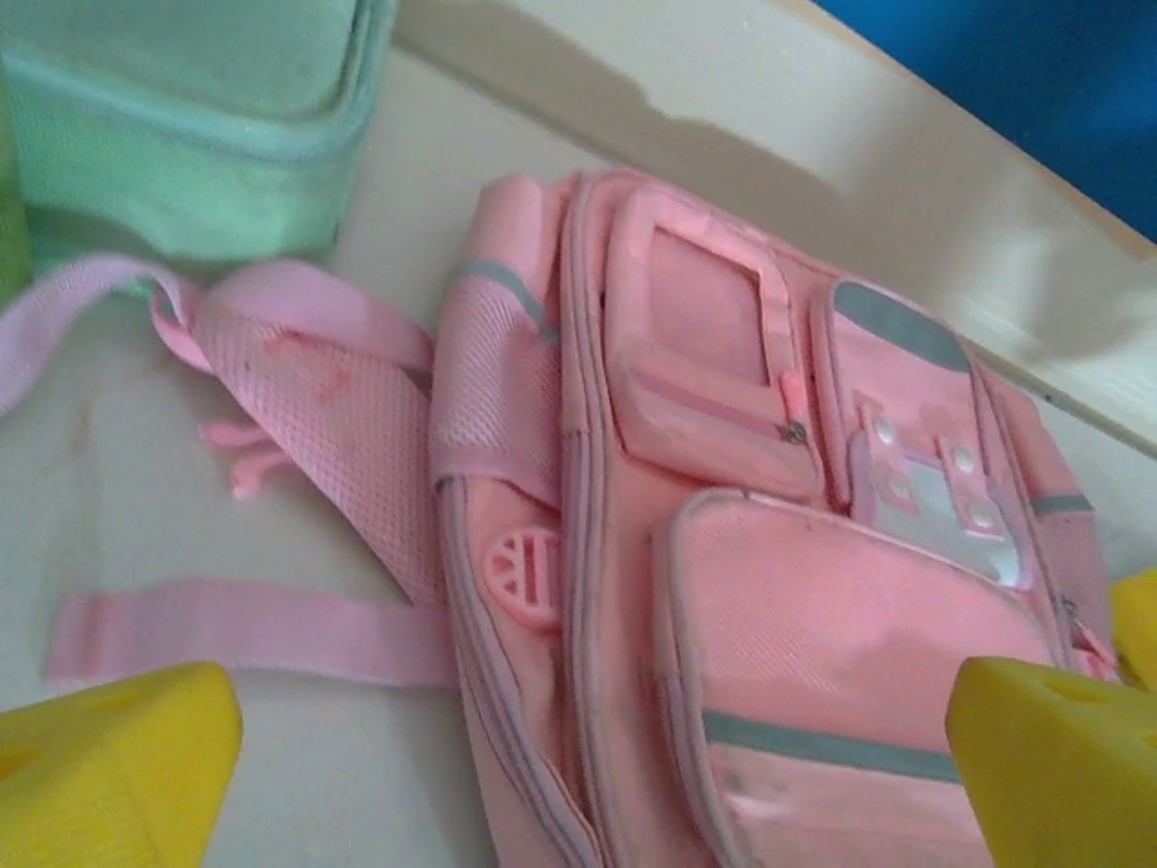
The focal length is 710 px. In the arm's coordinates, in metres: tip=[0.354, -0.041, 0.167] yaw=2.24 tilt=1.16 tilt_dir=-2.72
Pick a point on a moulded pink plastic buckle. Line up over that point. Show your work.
Moulded pink plastic buckle: at (519, 568)
Where the gripper would land: (330, 838)
Offset right in the picture: about 0.036 m
Offset up in the picture: about 0.075 m
Picture right, in the arm's axes = (cos(yaw), sin(yaw)) = (cos(2.24), sin(2.24)) = (-0.620, 0.784)
Picture up, in the arm's axes = (-sin(yaw), cos(yaw)) = (-0.784, -0.620)
Move = offset right * picture right + offset up * picture up = 0.036 * (-0.620, 0.784) + 0.075 * (-0.784, -0.620) = (-0.081, -0.018) m
Target = tip + move = (0.354, -0.041) + (-0.081, -0.018) = (0.273, -0.059) m
Length of the move = sqrt((-0.081)^2 + (-0.018)^2) = 0.083 m
Lined up before moving (within 0.02 m)? 0.083 >= 0.02, so no
